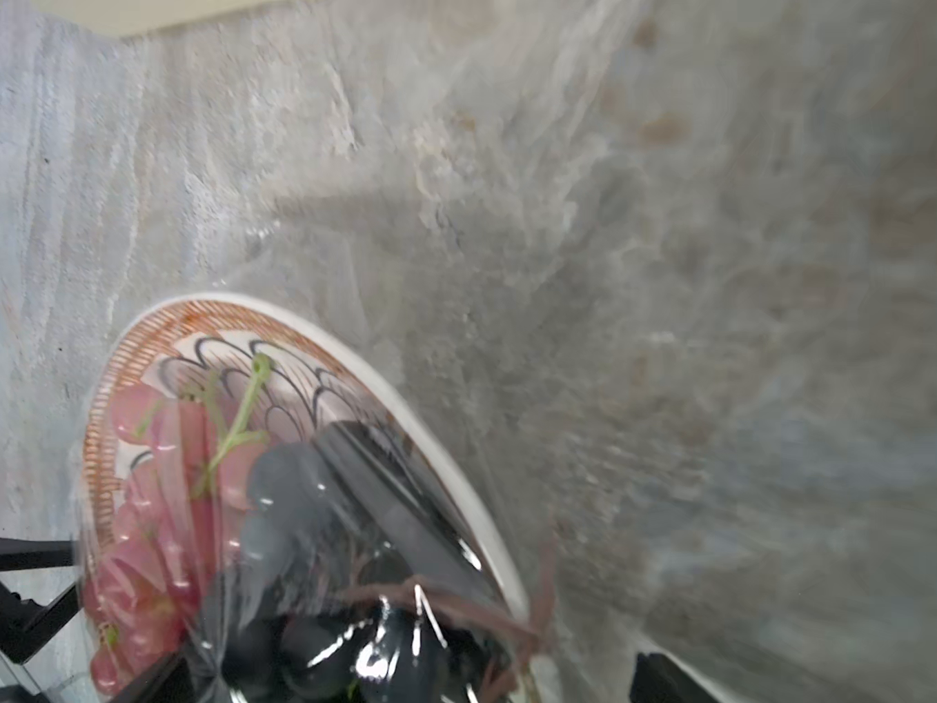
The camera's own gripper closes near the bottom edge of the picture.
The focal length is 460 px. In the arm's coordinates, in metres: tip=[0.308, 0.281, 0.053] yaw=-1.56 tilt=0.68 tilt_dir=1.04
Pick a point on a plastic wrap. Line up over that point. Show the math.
Plastic wrap: at (332, 699)
Spot straight below the gripper: (424, 678)
Gap right in the image ~ -0.022 m
Gap up in the image ~ -0.011 m
Image right, in the arm's axes = (cos(yaw), sin(yaw)) = (cos(-1.56), sin(-1.56)) = (0.011, -1.000)
Image up, in the arm's axes = (-sin(yaw), cos(yaw)) = (1.000, 0.011)
Move = gap right * image right + gap up * image up = -0.022 * (0.011, -1.000) + (-0.011) * (1.000, 0.011) = (-0.011, 0.022) m
Goal = tip + move = (0.308, 0.281) + (-0.011, 0.022) = (0.297, 0.303) m
Distance to move = sqrt((-0.011)**2 + 0.022**2) = 0.025 m
Lined up before the move (within 0.02 m)? 0.025 >= 0.02, so no
